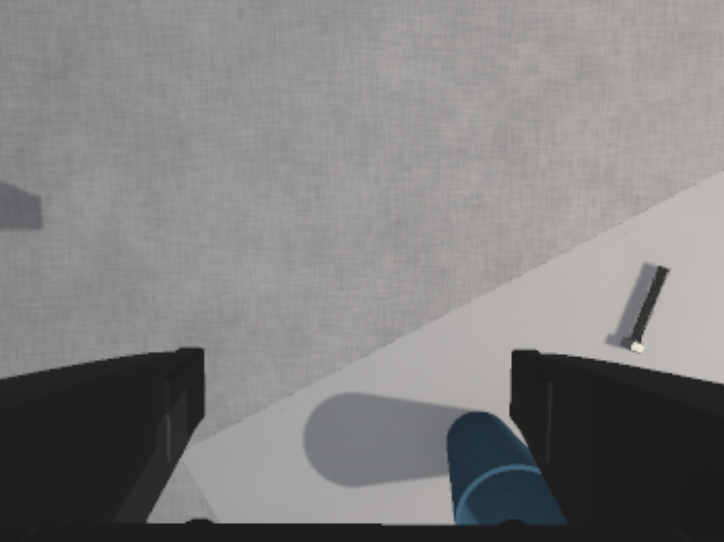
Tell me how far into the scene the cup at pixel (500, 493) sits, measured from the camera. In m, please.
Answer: The camera is 0.39 m from the cup at pixel (500, 493).
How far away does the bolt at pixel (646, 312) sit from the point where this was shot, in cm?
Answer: Around 39 cm.
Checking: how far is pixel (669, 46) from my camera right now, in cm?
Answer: 38 cm, roughly.
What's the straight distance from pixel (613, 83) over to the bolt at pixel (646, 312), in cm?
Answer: I'd say 17 cm.
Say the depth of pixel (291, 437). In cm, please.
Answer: 42 cm.
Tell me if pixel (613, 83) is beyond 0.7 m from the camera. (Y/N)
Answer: N
